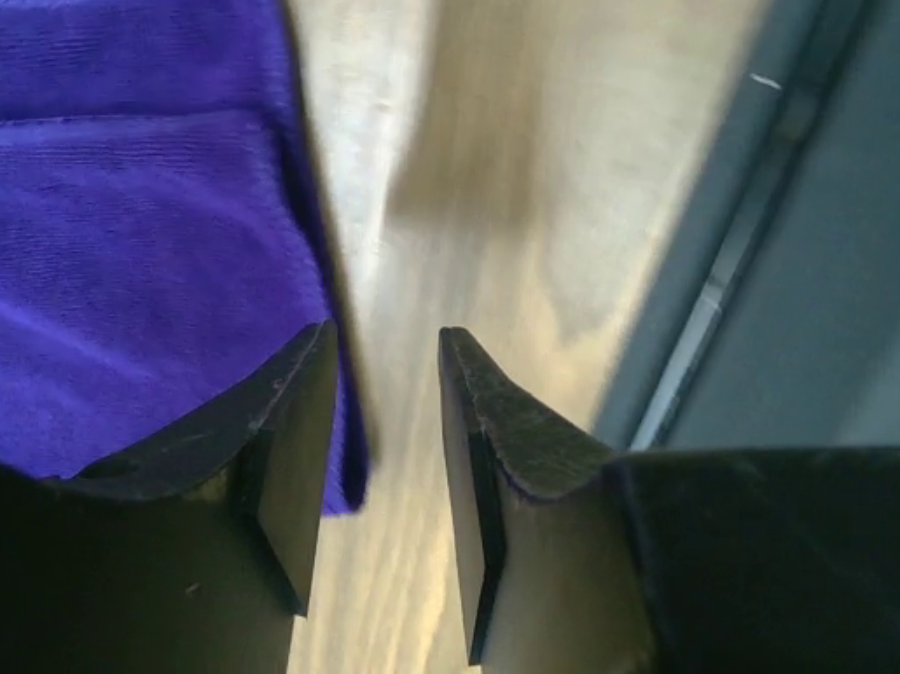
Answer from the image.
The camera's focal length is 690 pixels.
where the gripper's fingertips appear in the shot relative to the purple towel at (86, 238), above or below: Below.
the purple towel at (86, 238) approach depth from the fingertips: 4.0 cm.
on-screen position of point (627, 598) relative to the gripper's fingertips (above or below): Below.
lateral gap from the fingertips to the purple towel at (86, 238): Left: 8.2 cm.
